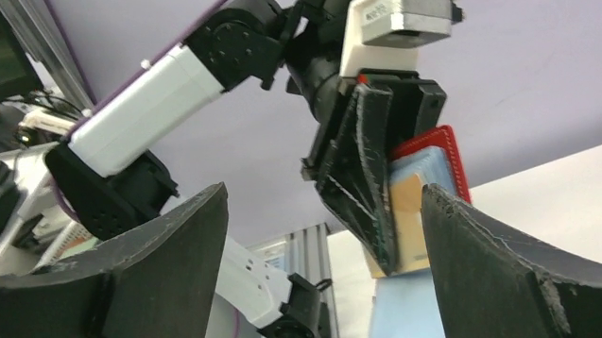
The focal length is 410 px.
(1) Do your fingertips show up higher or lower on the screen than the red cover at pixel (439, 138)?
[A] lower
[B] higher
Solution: [A]
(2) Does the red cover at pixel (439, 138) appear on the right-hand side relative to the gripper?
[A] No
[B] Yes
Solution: [B]
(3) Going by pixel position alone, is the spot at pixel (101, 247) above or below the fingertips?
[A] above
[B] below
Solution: [B]
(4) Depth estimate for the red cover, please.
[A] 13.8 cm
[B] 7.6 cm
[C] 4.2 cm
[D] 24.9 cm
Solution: [D]
